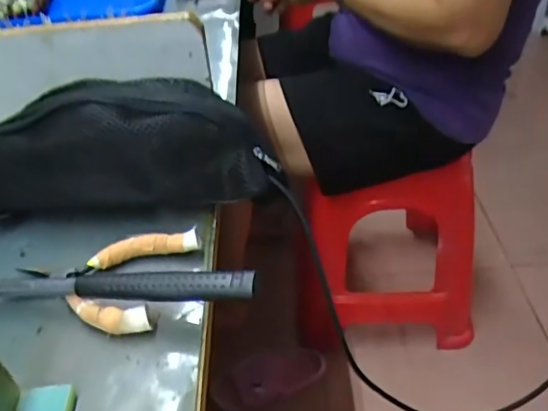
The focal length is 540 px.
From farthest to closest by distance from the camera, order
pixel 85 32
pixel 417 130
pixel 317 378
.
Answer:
1. pixel 317 378
2. pixel 417 130
3. pixel 85 32

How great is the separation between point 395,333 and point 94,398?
97.7 cm

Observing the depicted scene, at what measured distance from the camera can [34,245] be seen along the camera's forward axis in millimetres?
445

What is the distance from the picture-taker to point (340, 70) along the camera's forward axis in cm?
93.2

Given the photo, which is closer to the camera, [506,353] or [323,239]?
[323,239]

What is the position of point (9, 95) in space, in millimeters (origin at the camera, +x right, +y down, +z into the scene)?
(-260, -108, 518)

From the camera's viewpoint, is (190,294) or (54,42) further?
(54,42)

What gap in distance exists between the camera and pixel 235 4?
36.45 inches

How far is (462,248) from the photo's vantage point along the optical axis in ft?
3.520

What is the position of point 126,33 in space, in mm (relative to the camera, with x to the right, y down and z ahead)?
(-136, -159, 491)

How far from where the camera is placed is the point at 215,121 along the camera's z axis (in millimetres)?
416

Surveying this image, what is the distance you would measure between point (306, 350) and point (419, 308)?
265mm

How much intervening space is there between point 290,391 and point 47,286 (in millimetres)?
873

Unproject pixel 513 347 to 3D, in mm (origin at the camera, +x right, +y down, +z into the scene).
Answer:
(586, 346, 1328)

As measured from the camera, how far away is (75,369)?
0.346m

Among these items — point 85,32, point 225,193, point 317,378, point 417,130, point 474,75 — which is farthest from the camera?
point 317,378

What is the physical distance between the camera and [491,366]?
131.8cm

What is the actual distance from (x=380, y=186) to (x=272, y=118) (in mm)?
229

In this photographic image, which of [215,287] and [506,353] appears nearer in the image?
[215,287]

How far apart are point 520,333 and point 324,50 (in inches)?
34.69

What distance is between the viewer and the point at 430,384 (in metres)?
1.289

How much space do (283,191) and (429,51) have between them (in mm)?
441

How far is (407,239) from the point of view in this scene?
155.6cm
